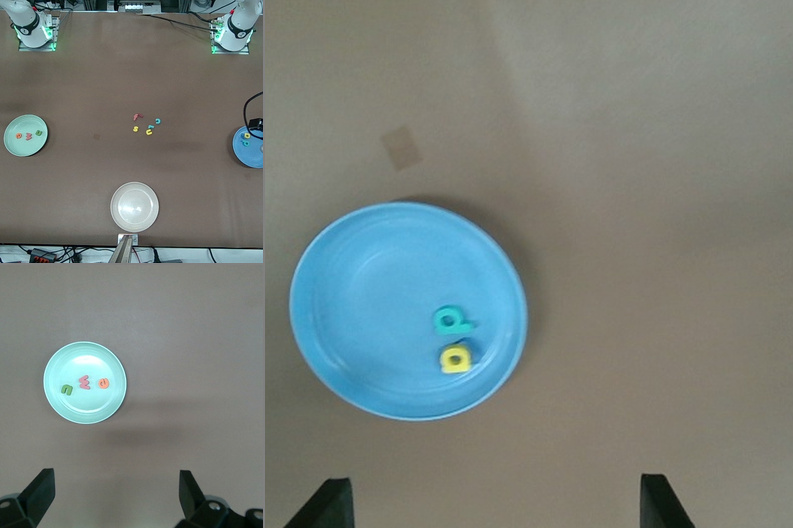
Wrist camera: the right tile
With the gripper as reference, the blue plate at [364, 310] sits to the left.
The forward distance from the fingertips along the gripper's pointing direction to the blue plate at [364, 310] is 0.262 m.
